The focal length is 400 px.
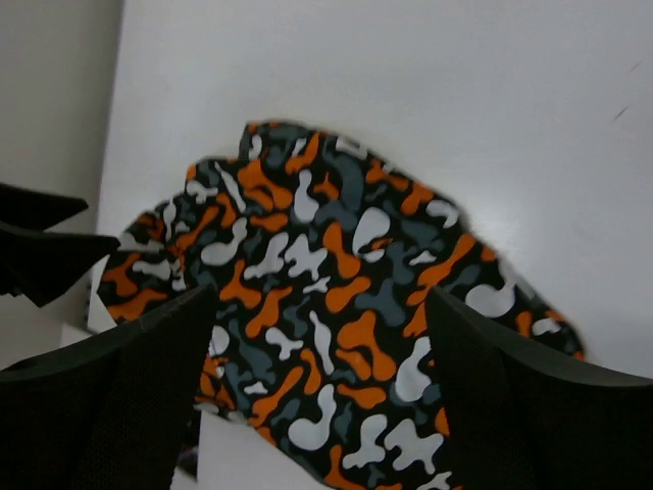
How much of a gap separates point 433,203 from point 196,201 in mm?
299

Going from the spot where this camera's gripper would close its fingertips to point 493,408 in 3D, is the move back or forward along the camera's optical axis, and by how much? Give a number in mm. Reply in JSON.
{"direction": "back", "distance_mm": 65}

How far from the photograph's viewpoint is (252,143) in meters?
0.48

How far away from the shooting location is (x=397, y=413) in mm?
360

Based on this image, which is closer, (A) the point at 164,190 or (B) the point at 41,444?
(B) the point at 41,444

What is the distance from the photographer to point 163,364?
0.339ft

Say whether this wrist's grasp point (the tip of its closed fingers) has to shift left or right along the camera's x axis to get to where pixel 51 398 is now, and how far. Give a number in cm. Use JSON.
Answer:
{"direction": "left", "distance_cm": 4.0}

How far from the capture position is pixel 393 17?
0.42m

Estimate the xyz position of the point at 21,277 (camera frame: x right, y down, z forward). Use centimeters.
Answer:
(-26.6, 2.5, 32.6)

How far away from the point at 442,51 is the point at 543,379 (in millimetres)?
395

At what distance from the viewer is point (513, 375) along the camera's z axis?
75mm

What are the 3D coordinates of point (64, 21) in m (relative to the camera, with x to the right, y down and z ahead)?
(-0.476, -0.395, 0.669)

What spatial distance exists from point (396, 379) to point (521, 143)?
0.792 feet

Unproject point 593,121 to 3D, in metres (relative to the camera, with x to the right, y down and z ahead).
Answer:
(0.212, -0.103, 0.319)

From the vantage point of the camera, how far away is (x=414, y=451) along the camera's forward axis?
1.150ft

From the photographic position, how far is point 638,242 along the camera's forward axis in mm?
302

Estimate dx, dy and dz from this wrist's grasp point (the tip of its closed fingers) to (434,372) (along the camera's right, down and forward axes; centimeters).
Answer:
(9.3, 9.3, 20.2)

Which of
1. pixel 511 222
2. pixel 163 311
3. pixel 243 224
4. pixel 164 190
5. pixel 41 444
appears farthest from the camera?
pixel 164 190

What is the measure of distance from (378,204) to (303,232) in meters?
0.10

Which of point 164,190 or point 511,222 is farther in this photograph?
point 164,190

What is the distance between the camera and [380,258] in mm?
400

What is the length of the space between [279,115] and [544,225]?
1.084ft

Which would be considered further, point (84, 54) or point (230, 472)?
point (84, 54)

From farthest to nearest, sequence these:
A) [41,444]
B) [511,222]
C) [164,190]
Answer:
[164,190]
[511,222]
[41,444]

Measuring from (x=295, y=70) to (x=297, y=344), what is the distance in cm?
32.7

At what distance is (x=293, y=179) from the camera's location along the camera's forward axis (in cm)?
44.6

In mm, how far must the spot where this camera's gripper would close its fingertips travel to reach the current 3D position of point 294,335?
292
